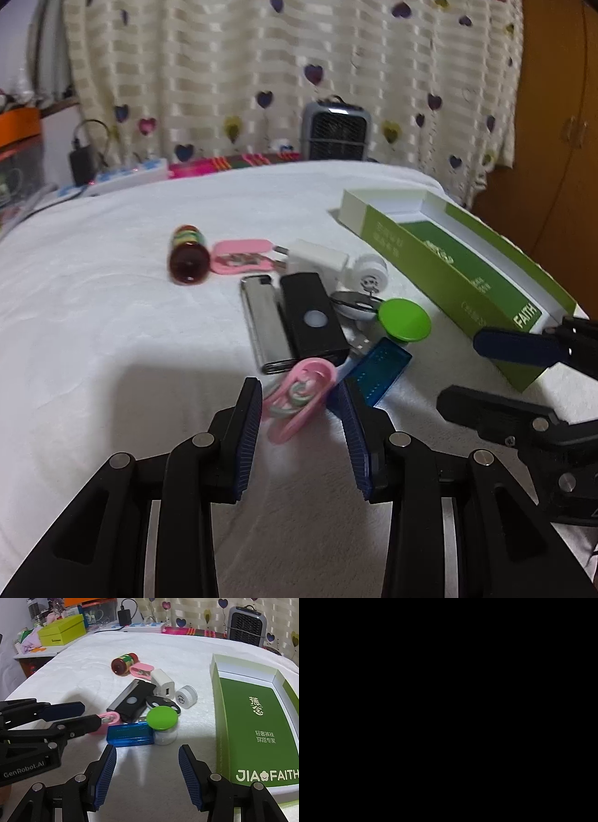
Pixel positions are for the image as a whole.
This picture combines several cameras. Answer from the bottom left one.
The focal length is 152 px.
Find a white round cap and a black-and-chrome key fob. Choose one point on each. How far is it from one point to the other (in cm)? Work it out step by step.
White round cap: at (186, 697), depth ≈ 18.5 cm
Black-and-chrome key fob: at (161, 702), depth ≈ 18.5 cm
Offset in the image plane ≈ 3.1 cm
Depth offset = 18.5 - 18.5 = 0.0 cm
Total distance = √(offset in the image plane² + depth offset²) = √(3.1² + 0.0²) = 3.1 cm
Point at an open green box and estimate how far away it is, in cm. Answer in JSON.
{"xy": [221, 717], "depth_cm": 15.2}
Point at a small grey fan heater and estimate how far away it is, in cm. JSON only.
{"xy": [247, 627], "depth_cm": 30.2}
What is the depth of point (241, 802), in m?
0.055
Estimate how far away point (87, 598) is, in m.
0.572
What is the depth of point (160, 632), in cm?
47.7
